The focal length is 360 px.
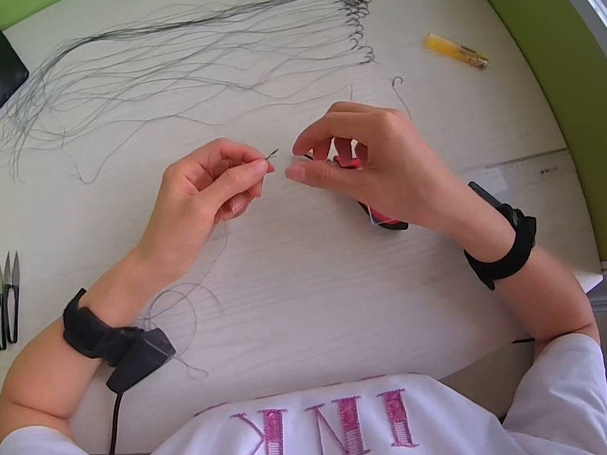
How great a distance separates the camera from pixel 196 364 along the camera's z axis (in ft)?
0.982

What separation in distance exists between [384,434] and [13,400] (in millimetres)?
315

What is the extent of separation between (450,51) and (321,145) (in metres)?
0.239

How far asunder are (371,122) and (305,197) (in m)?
0.117

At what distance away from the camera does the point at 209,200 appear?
24.0 cm

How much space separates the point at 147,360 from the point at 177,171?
0.157m

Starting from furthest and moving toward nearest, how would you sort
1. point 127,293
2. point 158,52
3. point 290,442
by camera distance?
point 158,52 > point 127,293 > point 290,442

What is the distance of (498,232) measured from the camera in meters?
0.228

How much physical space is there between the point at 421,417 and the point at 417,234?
0.167 metres

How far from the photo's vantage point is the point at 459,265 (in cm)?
32.4

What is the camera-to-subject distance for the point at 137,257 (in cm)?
24.3

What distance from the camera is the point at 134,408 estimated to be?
282 millimetres

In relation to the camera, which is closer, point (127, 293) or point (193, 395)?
point (127, 293)

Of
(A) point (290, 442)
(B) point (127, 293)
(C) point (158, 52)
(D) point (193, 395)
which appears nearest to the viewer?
(A) point (290, 442)

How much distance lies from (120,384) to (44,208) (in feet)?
0.674

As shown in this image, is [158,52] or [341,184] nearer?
[341,184]

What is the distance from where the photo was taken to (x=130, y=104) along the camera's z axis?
0.332 metres

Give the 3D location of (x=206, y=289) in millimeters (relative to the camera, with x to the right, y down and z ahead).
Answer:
(-86, 57, 310)

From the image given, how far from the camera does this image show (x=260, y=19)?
0.359 m

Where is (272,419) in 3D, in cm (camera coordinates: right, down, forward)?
(-1.8, 14.2, 23.5)

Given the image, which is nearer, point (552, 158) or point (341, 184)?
point (341, 184)

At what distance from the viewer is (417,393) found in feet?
0.792

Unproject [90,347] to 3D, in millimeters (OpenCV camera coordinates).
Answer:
(-166, 101, 238)
